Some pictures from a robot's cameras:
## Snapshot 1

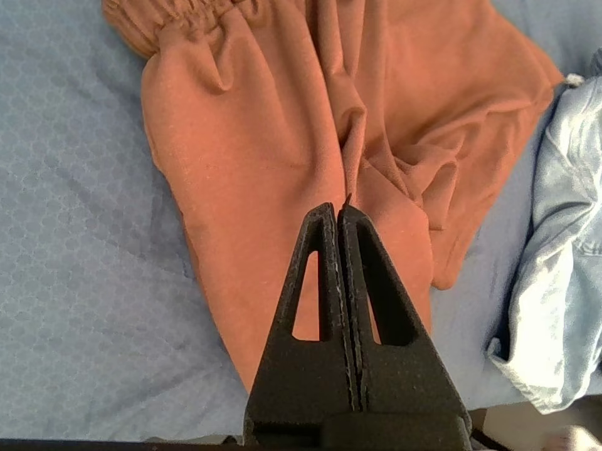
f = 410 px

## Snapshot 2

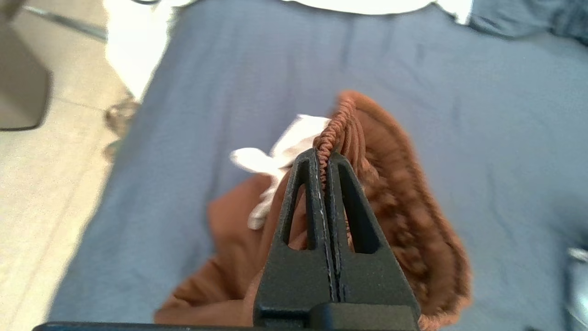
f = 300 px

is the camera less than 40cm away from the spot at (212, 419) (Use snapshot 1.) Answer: Yes.
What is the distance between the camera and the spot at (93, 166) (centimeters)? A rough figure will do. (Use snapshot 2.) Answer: 89cm.
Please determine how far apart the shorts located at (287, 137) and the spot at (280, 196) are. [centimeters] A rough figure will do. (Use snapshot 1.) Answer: 4cm.
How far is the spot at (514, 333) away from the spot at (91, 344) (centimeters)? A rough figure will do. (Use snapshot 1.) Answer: 44cm.
